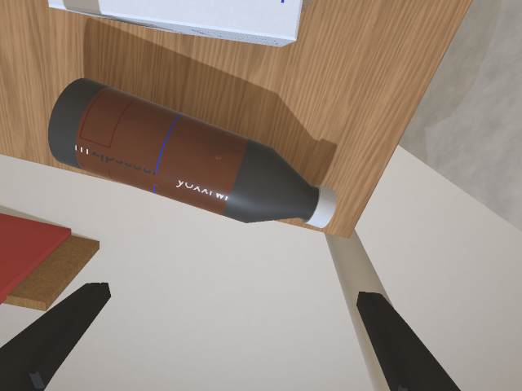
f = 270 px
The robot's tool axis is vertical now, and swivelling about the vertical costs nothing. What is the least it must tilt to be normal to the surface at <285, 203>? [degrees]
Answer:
26°
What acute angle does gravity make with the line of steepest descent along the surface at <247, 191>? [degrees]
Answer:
77°
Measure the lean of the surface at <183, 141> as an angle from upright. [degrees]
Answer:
45°
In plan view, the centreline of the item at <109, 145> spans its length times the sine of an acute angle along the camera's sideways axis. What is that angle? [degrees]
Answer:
72°
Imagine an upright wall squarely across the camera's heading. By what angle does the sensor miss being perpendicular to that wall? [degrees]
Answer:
28°
